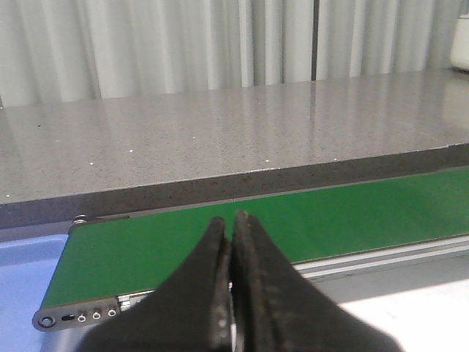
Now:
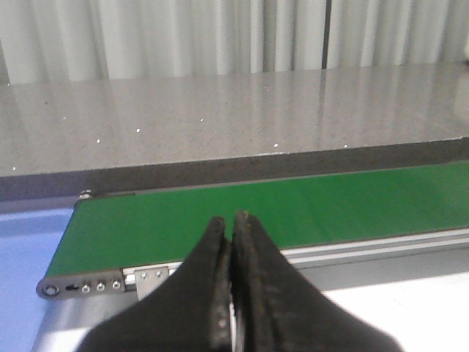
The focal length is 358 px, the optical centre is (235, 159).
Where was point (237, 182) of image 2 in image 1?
[230, 199]
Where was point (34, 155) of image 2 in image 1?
[28, 181]
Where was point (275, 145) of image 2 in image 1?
[267, 161]
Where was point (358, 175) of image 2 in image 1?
[349, 188]
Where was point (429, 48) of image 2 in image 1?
[416, 56]
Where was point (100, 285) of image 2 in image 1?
[96, 314]
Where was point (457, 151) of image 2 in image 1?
[446, 159]
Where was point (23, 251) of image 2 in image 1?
[19, 279]
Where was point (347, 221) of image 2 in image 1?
[340, 236]
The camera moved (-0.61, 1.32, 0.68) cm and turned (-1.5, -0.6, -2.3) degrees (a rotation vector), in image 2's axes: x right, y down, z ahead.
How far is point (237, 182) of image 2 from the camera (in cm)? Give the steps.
In image 1: (230, 199)
Lens distortion: small
With the camera's turn undone = (230, 199) rotated by (1.5, 0.6, 2.3) degrees = (232, 189)
Shift in y = 189 - 182 = 7 px, too small to triangulate
Depth by eye ~ 57.0 cm
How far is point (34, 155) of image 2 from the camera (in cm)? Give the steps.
In image 1: (28, 181)
Lens distortion: small
With the camera's turn undone = (28, 181) rotated by (1.5, 0.6, 2.3) degrees = (33, 163)
Shift in y = 163 - 155 = 8 px, too small to triangulate
Depth by eye ~ 57.3 cm
